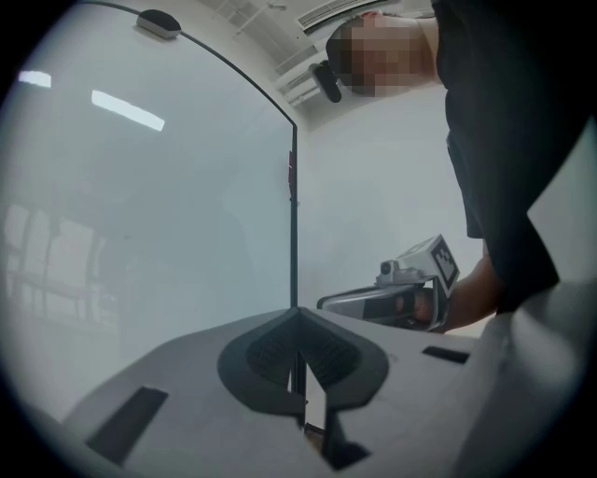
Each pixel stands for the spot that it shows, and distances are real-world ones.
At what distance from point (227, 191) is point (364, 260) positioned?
729mm

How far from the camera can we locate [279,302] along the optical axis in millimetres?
248

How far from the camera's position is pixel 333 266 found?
80.0cm

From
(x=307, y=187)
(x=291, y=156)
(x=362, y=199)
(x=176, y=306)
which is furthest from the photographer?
(x=307, y=187)

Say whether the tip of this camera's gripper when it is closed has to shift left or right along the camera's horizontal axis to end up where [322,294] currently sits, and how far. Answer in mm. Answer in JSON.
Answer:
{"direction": "right", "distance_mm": 134}

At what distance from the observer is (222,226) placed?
0.620 ft

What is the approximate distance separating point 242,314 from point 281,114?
1.763 feet

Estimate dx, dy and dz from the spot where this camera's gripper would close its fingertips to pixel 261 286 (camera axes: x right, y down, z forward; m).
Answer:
(-0.069, 0.026, 0.117)

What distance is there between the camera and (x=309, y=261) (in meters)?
0.85

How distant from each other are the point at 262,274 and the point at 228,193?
143mm

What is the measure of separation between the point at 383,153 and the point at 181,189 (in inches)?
44.23

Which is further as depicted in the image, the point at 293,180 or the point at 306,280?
the point at 306,280

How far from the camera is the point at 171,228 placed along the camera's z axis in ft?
0.43

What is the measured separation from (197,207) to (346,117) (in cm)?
154.6

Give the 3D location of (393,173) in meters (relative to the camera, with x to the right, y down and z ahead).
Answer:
(0.600, -0.418, 0.743)

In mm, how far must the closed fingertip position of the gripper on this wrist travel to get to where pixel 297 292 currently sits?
177

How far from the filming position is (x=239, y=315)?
0.606 feet

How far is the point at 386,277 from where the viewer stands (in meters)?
0.18

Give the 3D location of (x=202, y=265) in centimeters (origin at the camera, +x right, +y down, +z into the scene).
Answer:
(-12.1, 3.4, 15.8)

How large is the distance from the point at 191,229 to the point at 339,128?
1.43m

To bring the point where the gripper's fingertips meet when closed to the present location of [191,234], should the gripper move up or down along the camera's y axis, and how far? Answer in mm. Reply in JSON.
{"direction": "up", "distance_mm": 59}

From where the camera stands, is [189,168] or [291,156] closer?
[189,168]

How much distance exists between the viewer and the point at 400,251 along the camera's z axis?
63.8cm

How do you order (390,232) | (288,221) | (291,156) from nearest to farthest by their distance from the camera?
(288,221), (291,156), (390,232)

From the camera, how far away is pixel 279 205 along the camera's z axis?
0.29 metres

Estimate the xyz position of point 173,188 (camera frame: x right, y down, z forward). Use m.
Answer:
(-0.156, -0.064, 0.136)

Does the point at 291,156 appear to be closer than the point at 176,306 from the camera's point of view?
No
